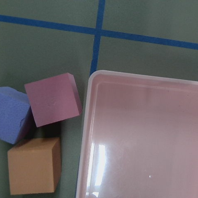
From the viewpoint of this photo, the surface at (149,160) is 0.321 metres away.
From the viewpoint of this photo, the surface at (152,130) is 0.317 metres away.
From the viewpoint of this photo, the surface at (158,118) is 0.315 metres away.
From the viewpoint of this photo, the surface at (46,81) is 0.245 metres away.
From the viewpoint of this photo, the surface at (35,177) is 0.259 metres away.
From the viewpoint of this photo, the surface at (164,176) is 0.323 metres away.
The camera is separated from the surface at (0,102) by 0.249 metres.
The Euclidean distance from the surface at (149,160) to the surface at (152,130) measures 0.051 metres.
